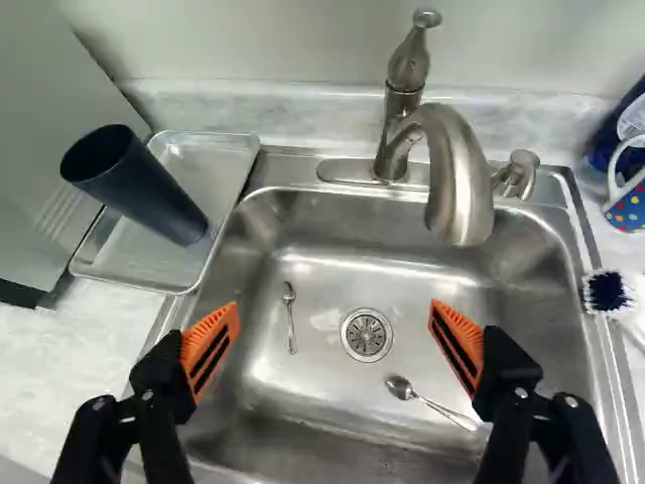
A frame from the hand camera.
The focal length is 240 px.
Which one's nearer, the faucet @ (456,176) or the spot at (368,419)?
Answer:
The faucet @ (456,176).
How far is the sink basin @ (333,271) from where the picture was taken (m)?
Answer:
It's roughly 0.581 m from the lens.
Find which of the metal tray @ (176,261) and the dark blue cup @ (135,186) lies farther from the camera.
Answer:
The metal tray is farther.
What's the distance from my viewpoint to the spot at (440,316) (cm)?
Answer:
15.9 cm from the camera.
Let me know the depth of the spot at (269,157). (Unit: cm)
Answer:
Its depth is about 47.2 cm.
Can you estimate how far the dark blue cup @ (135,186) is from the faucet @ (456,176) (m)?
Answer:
About 0.335 m, straight-line.
